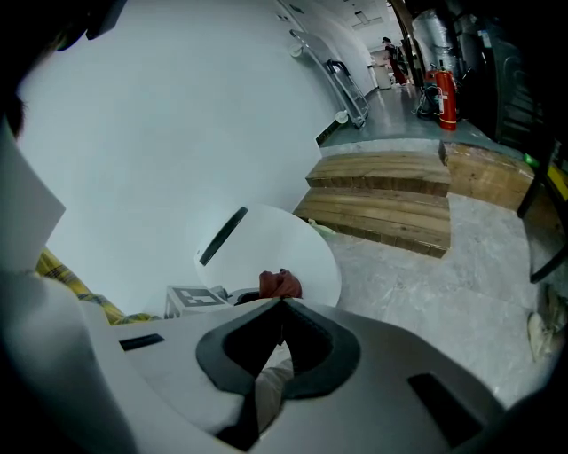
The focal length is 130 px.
(1) Please identify which of point (302, 279) and point (182, 270) is nearest the camera.
Solution: point (302, 279)
(2) Distance of point (163, 270) relative to point (161, 201) (inches)?
Solution: 14.0
(3) How far does the camera sit from point (163, 270) (inches)?
Solution: 21.8
